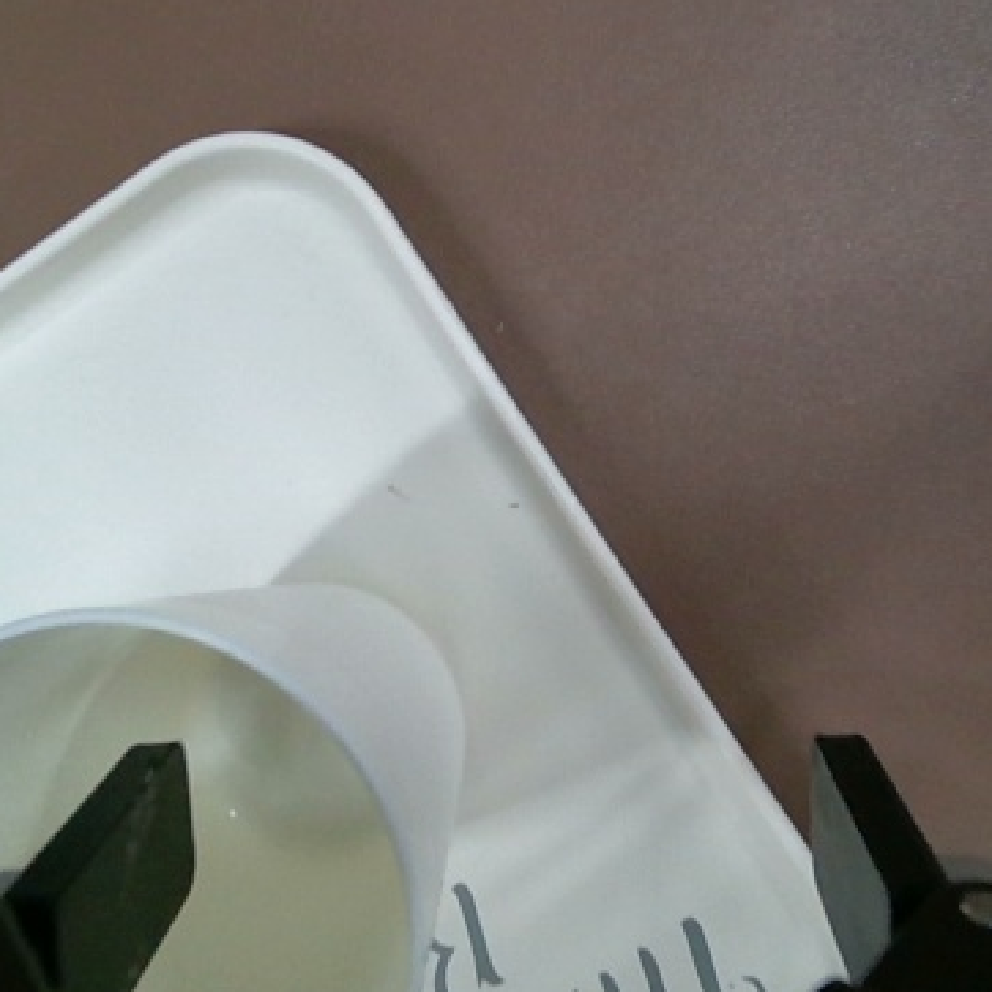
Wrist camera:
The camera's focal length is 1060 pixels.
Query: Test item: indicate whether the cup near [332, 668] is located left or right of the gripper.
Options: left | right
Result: left
